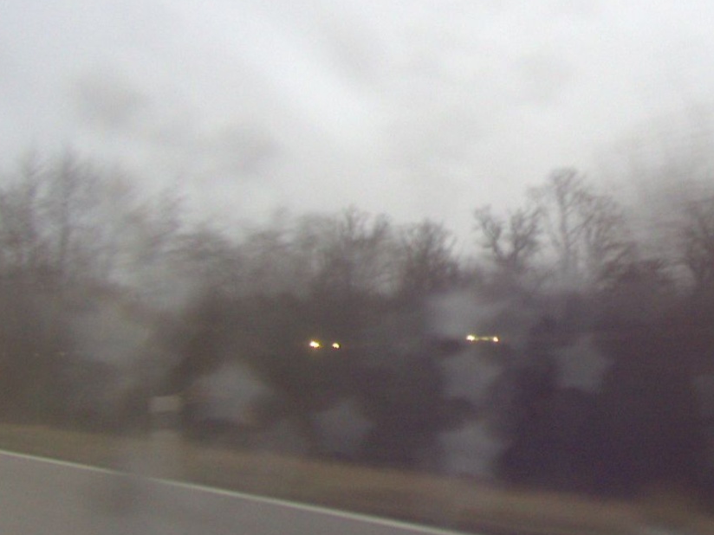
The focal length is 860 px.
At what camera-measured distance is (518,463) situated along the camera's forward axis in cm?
1232

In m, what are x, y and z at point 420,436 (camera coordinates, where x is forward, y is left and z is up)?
(14.17, -1.04, -2.72)

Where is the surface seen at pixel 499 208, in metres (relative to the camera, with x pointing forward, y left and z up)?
(16.46, -2.72, 1.12)

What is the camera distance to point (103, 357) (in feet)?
80.2

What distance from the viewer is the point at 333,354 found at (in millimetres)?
16187

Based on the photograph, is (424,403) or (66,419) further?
(66,419)

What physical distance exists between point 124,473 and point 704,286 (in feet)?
28.0

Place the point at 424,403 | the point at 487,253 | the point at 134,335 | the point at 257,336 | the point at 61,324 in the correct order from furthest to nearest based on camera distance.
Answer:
the point at 61,324
the point at 134,335
the point at 257,336
the point at 487,253
the point at 424,403

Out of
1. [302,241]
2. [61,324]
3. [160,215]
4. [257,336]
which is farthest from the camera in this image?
[160,215]

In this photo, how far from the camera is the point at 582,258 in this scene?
51.3 ft

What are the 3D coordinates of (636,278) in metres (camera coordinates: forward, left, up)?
(13.32, -4.44, -0.14)

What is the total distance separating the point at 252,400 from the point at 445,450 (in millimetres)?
5891

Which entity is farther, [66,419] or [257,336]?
[66,419]

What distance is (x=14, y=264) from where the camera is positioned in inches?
1311

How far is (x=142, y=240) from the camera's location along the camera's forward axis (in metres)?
31.9

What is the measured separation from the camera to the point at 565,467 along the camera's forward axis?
11.9 metres

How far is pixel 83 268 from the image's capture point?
3165 centimetres

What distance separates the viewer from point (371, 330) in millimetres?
16598

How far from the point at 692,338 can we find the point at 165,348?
16719 millimetres

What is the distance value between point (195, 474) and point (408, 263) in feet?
26.4

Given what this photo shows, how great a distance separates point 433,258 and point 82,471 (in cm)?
839

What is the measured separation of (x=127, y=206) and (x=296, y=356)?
1874cm
